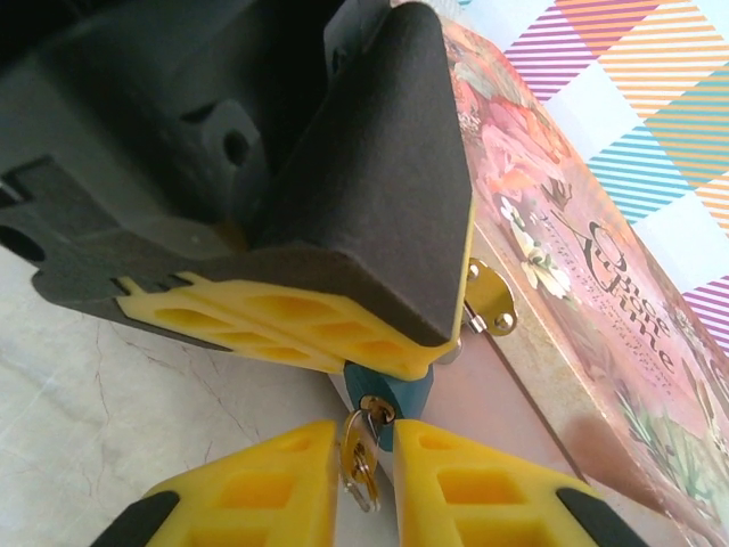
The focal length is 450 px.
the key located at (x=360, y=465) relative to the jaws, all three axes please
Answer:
Looks like 0.0 in left, 0.0 in down and 0.2 in back.
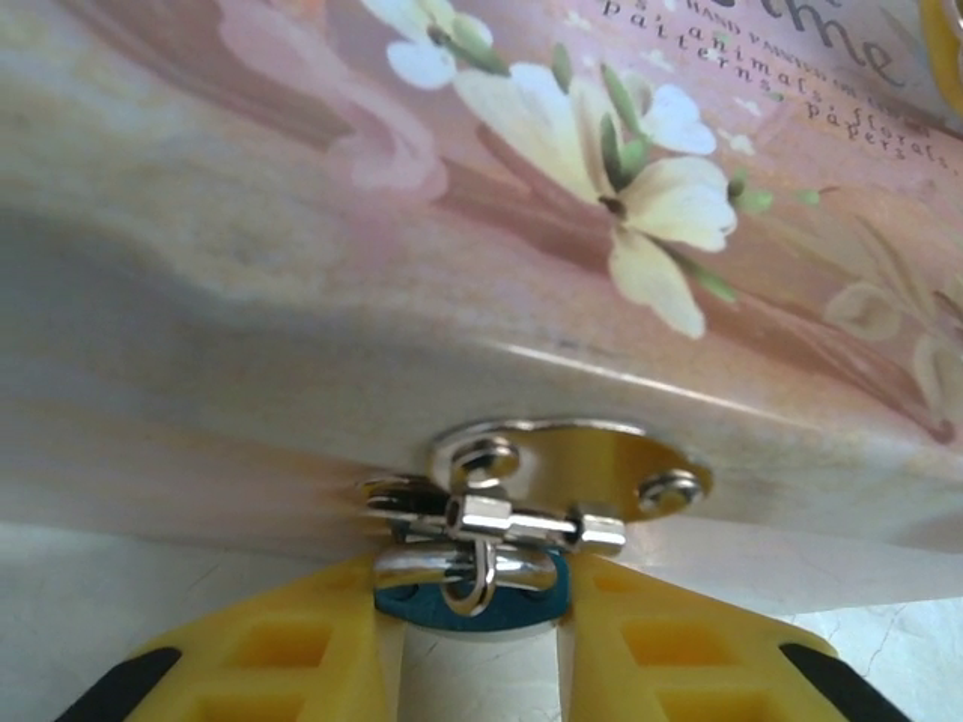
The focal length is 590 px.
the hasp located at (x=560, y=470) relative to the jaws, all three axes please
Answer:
Looks like 0.3 in right, 1.4 in up and 0.8 in back.
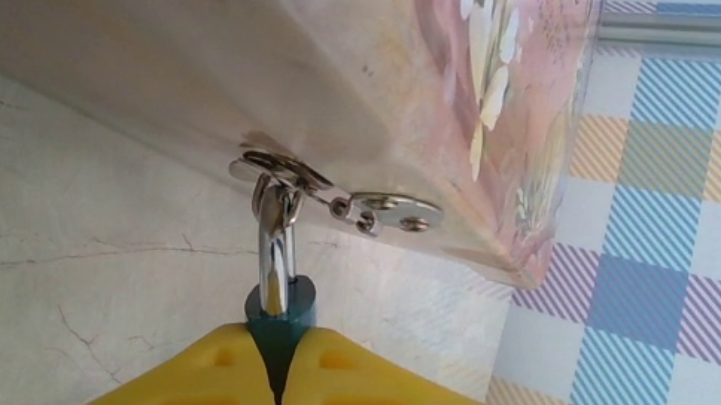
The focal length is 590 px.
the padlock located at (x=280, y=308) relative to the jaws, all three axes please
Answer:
Looks like 0.0 in right, 0.4 in up and 0.1 in forward.
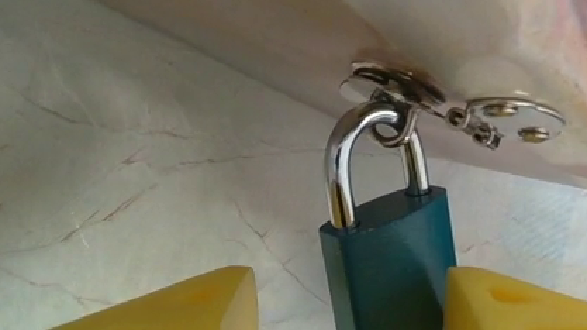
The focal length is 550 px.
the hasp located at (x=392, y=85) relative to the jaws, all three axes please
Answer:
Looks like 0.3 in right, 1.3 in up and 0.5 in forward.
